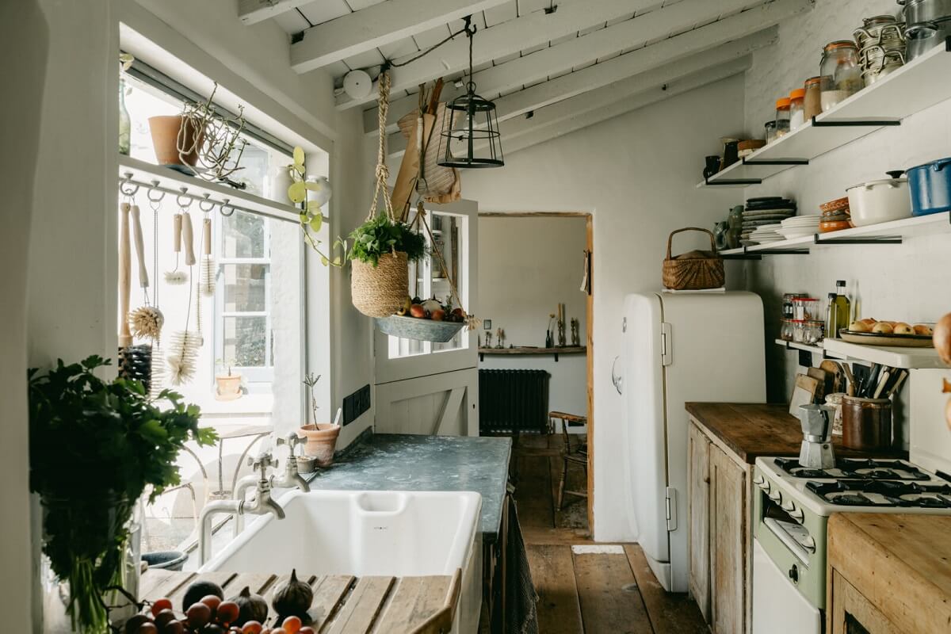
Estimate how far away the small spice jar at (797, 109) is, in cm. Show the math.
Opposite edges: (796, 88), (796, 128)
Actual size ~ 17.2 cm
Apparent size = 128 - 88 = 40 px
Focal length ~ 660 px
Distance from the camera = focal length * actual size / apparent size = 660 * 17.2 / 40 = 283.8 cm
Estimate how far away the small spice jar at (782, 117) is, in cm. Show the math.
Opposite edges: (782, 97), (782, 135)
Actual size ~ 17.8 cm
Apparent size = 135 - 97 = 38 px
Distance from the camera = focal length * actual size / apparent size = 660 * 17.8 / 38 = 309.2 cm
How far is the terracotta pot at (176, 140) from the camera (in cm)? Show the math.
Opposite edges: (149, 132), (205, 132)
Actual size ~ 12.7 cm
Apparent size = 205 - 149 = 56 px
Distance from the camera = focal length * actual size / apparent size = 660 * 12.7 / 56 = 149.7 cm
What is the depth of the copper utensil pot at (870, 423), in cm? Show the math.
Opposite edges: (867, 398), (867, 451)
Actual size ~ 19.9 cm
Apparent size = 451 - 398 = 53 px
Distance from the camera = focal length * actual size / apparent size = 660 * 19.9 / 53 = 247.8 cm
